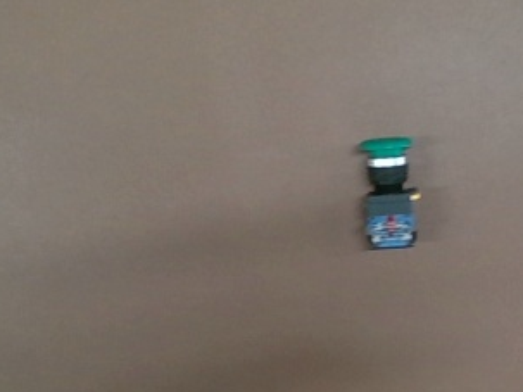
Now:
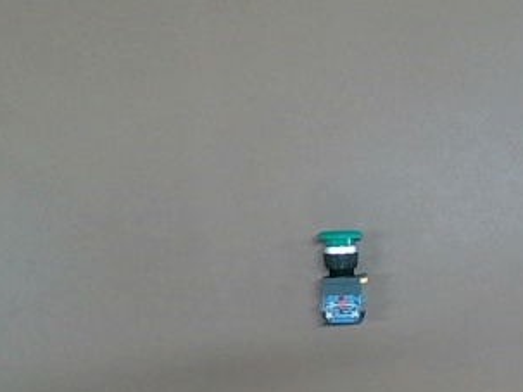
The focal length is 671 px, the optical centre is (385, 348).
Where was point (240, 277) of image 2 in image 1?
[272, 196]
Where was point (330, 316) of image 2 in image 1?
[377, 240]
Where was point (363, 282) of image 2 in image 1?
[414, 198]
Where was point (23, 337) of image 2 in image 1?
[35, 273]
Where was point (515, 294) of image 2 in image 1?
out of view
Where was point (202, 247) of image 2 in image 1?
[227, 163]
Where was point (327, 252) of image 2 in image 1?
[372, 165]
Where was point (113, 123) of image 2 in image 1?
[110, 16]
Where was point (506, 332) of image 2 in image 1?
out of view
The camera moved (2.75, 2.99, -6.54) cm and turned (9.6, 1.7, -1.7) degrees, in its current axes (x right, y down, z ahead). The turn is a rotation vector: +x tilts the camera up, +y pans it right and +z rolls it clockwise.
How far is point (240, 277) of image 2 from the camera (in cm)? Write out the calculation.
Match in image 1: (272, 196)
Lens distortion: small
Corrected for the turn = (272, 196) rotated by (-9.6, -1.7, 1.7) degrees = (257, 307)
Disparity in y = 307 - 277 = 30 px
Pixels from centre = 307 - 348 = -41 px
Depth = (focal length · move down - pixels from centre · move ahead) / disparity = (671 · 2.99 - (-41) · (-6.54)) / 30 = (2006.29 - 268.14) / 30 = 1738.15 / 30 = 57.9 cm
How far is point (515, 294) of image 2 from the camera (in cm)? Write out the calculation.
Match in image 1: out of view, so can't triangulate
Depth ≈ 58.5 cm
